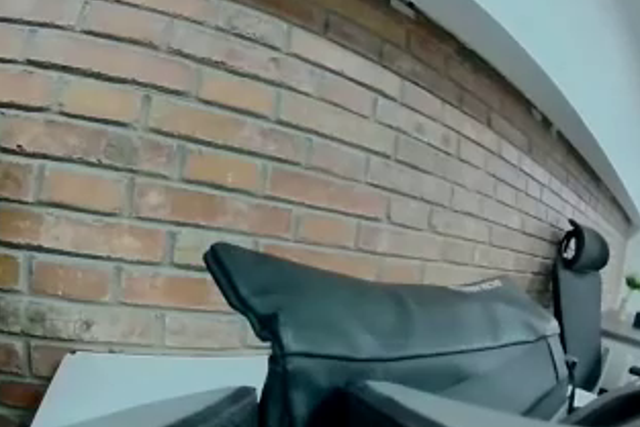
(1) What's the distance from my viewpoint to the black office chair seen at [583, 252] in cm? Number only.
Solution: 78.3
